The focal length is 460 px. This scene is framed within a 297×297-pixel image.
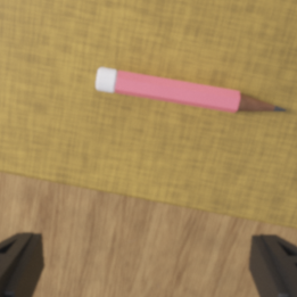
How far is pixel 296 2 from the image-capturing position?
0.22 m

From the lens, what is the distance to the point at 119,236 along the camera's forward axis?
0.94 metres

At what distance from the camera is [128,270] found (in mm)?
972

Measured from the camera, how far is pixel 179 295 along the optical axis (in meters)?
0.99

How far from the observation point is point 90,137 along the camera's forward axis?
0.778ft

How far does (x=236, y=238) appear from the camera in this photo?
3.105 feet

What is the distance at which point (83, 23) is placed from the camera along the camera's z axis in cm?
21.9
